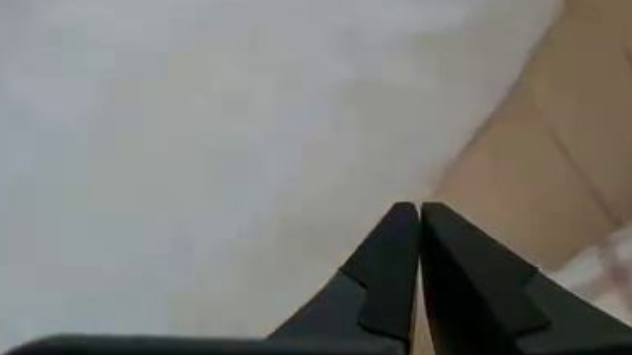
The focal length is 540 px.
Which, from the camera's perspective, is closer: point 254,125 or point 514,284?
point 514,284

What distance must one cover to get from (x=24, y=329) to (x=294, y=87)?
0.620 ft

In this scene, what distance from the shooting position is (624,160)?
21.2 cm

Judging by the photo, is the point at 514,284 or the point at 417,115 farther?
the point at 417,115

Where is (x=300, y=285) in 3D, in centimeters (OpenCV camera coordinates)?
(-0.6, 4.9, 25.5)

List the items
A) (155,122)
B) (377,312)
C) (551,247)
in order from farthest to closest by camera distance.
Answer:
(155,122) → (551,247) → (377,312)

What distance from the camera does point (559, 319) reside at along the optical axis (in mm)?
61

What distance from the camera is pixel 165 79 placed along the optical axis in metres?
0.30

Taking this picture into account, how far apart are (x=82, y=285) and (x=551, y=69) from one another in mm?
254

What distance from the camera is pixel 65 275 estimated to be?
11.88 inches

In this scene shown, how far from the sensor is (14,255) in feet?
1.04

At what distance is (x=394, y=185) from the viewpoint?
0.809 feet

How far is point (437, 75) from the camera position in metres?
0.25

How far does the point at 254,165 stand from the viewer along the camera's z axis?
27.3 centimetres

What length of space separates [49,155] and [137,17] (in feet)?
0.30

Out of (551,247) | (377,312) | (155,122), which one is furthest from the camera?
(155,122)

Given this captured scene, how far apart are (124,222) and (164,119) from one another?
0.06 m

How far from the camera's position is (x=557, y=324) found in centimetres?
6.0

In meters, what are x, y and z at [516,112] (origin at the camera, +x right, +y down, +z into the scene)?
(0.089, -0.029, 0.231)

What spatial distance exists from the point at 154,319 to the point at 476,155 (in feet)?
0.57

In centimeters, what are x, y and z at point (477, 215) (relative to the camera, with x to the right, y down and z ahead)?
(7.0, 1.7, 23.1)

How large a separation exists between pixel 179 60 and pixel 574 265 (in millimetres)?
222
